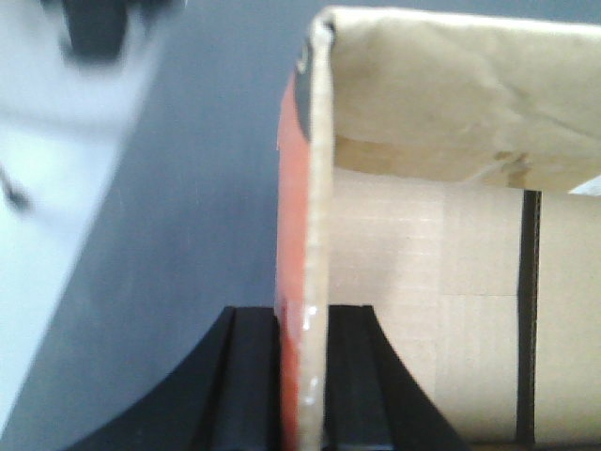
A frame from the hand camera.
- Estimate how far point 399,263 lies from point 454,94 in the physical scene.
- 15.2cm or so.
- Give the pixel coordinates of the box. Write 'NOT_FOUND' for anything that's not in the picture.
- 319,187
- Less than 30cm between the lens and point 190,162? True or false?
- False
